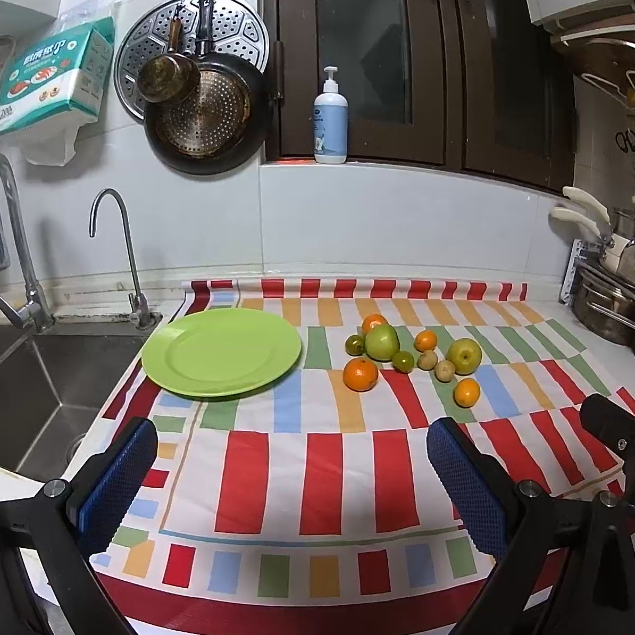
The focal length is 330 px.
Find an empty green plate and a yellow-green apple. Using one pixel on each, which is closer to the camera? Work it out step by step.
Empty green plate: at (222, 357), depth ≈ 44.1 cm
Yellow-green apple: at (465, 356), depth ≈ 38.7 cm
Depths: 38.7 < 44.1
Answer: yellow-green apple
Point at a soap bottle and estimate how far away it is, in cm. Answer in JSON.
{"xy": [331, 119], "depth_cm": 48.5}
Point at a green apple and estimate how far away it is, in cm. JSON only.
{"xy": [382, 341], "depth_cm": 41.7}
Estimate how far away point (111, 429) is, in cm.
32.1
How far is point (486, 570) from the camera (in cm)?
17.1
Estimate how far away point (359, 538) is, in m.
0.219
